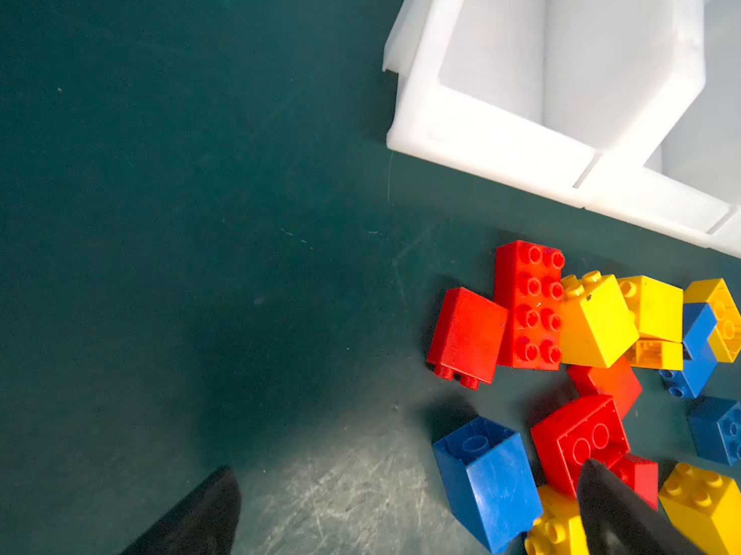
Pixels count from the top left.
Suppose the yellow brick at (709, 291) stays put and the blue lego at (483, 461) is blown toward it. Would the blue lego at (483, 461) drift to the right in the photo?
Yes.
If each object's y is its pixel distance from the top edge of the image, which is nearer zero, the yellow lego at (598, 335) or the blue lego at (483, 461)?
The yellow lego.
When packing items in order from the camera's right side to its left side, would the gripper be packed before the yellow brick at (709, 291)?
No.
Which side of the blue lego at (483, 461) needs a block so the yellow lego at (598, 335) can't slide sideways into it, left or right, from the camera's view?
Right.
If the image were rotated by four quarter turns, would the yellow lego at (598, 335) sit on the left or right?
Right.
